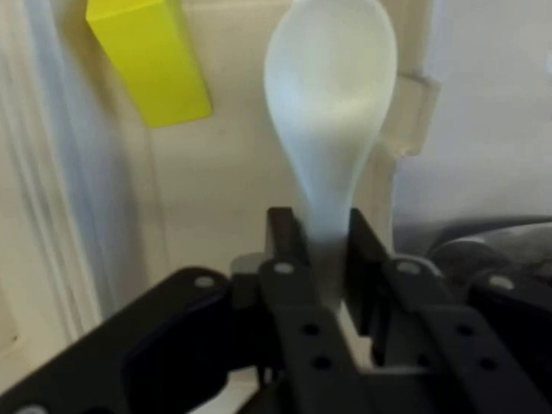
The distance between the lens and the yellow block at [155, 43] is 18.7 centimeters.
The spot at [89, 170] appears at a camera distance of 22.6 centimeters.
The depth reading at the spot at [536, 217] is 28.1 centimeters.
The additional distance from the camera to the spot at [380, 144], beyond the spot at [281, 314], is 11.5 centimeters.
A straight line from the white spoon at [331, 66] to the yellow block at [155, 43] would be 7.2 centimeters long.
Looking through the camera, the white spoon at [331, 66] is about 14.6 centimeters away.
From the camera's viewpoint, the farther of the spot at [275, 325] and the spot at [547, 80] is the spot at [547, 80].
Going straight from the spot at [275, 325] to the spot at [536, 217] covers 21.9 centimeters.
